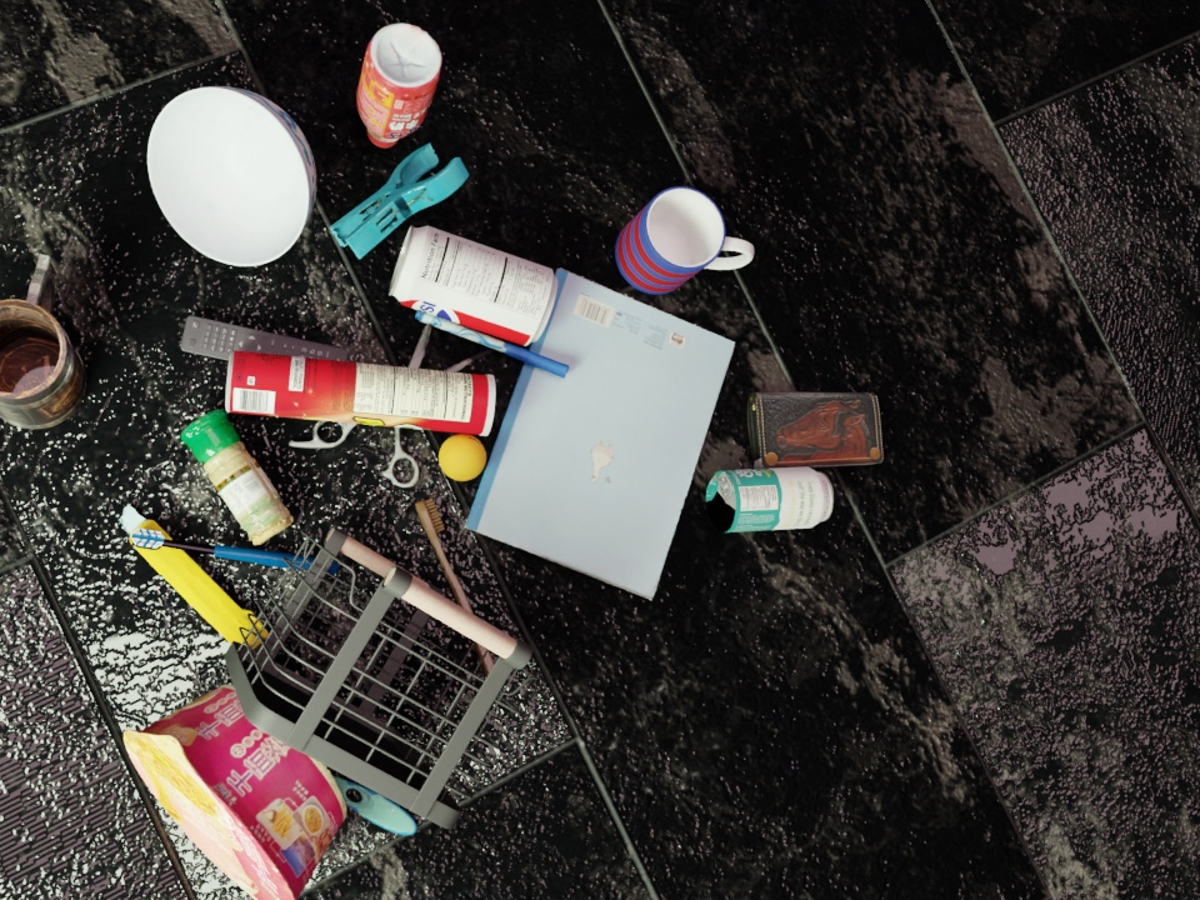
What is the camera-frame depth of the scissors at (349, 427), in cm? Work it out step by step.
Edges: (293, 447), (432, 328)
Real span across the line of sight ≈ 15.6 cm
Span in the image = sqrt((432 - 293)^2 + (447 - 328)^2) = 183 px
Focal length ≈ 1150 px
Distance = focal length * real span / span in the image = 1150 * 15.6 / 183 = 98.0 cm
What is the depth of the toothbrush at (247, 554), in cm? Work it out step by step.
Edges: (129, 536), (341, 567)
Real span across the line of sight ≈ 17.2 cm
Span in the image = sqrt((341 - 129)^2 + (567 - 536)^2) = 214 px
Distance = focal length * real span / span in the image = 1150 * 17.2 / 214 = 92.4 cm
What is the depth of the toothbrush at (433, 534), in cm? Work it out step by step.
Edges: (420, 499), (493, 665)
Real span across the line of sight ≈ 15.3 cm
Span in the image = sqrt((493 - 420)^2 + (665 - 499)^2) = 181 px
Distance = focal length * real span / span in the image = 1150 * 15.3 / 181 = 97.2 cm
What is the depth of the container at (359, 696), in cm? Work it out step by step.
Edges: (229, 648), (450, 777)
Real span across the line of sight ≈ 18.6 cm
Span in the image = sqrt((450 - 229)^2 + (777 - 648)^2) = 256 px
Distance = focal length * real span / span in the image = 1150 * 18.6 / 256 = 83.6 cm
